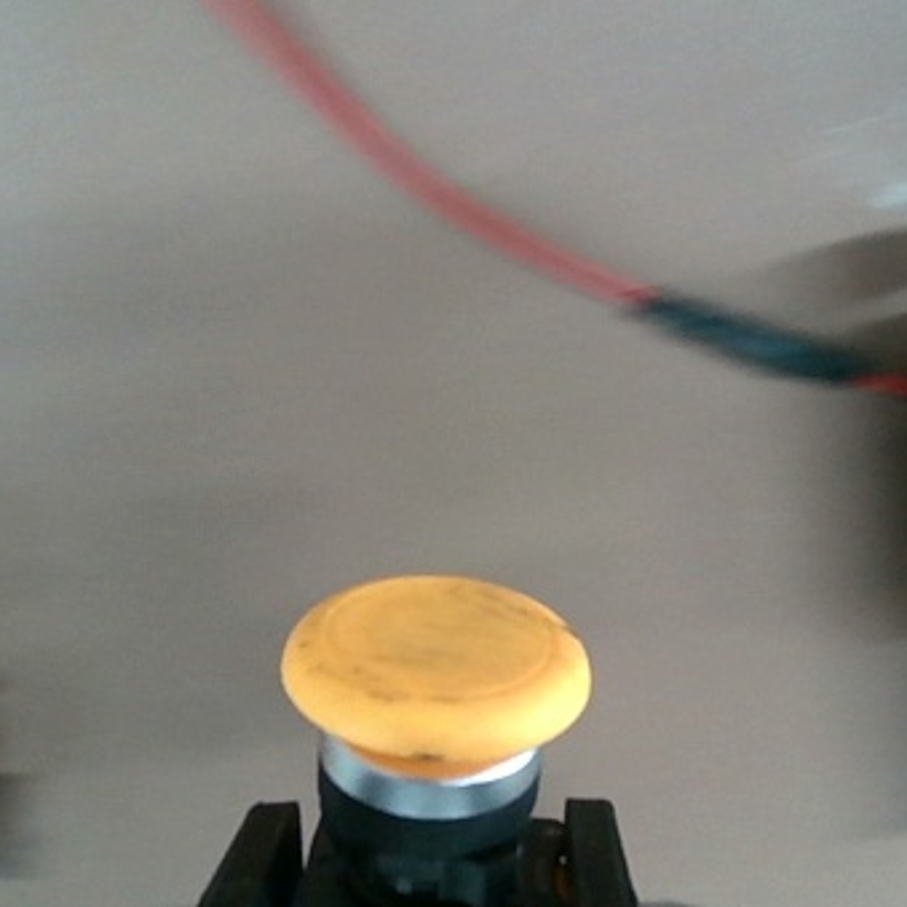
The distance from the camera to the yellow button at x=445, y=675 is 12.6 cm.
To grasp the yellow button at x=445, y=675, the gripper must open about 3.8 cm.
